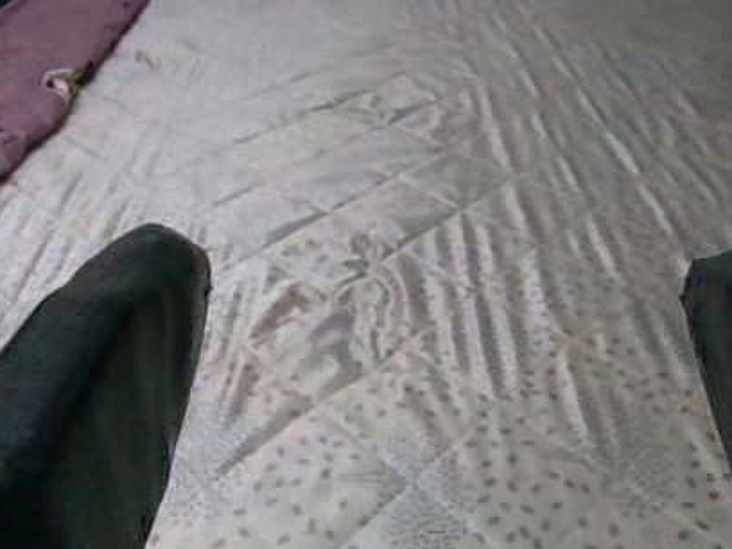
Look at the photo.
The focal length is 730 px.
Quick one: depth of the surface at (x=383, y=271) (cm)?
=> 70.1
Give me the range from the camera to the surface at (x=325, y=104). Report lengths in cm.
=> 97.5
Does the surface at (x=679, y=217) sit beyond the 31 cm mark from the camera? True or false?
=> True.
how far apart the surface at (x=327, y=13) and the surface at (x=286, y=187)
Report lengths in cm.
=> 55.2
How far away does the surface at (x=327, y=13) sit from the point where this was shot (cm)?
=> 124.6
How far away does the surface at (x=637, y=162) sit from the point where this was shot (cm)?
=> 84.9
